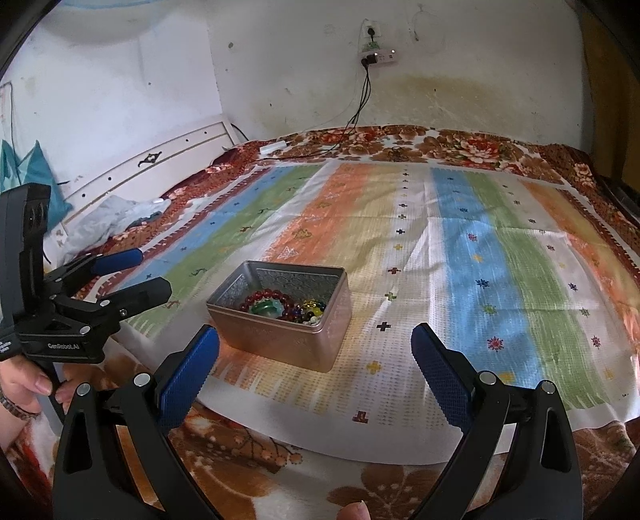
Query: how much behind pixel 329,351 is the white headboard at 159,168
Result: 28.0 in.
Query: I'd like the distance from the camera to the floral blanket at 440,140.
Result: 34.3 in.
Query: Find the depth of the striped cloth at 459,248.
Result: 14.7 in.
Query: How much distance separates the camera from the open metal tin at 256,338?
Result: 9.6 in.
